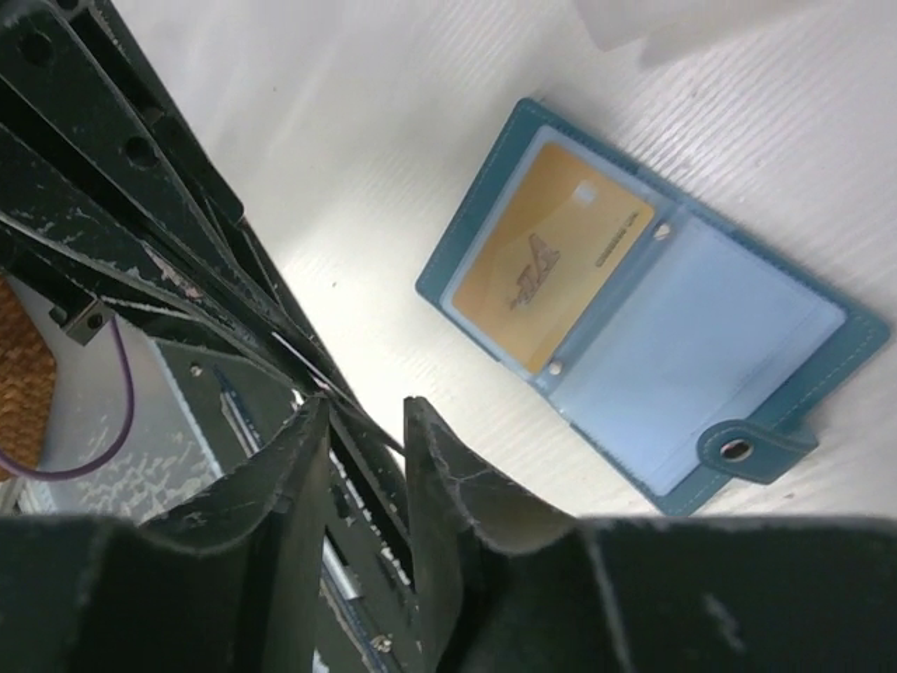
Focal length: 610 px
Prompt: Where, right or left, would the card holder at 673,335 be in a left-right mirrored copy of the picture? Format: JSON
Response: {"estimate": "left"}

Prompt: To extend this photo's scene beyond the gold credit card at 569,225, continuing away from the gripper, should I add canvas on the right or left edge? Format: JSON
Response: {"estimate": "right"}

